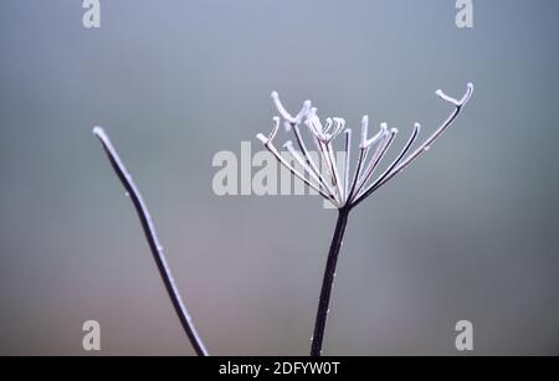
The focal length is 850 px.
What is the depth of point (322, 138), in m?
0.398
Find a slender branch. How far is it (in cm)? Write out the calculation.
Position in the image: (150, 241)
Endpoints: (98, 127), (203, 355)
Size in the image = sqrt((203 - 98)^2 + (355 - 127)^2) = 251 px
Actual size ≈ 8.5 cm
Depth = focal length * actual size / size in the image = 850 * 8.5 / 251 = 28.8 cm
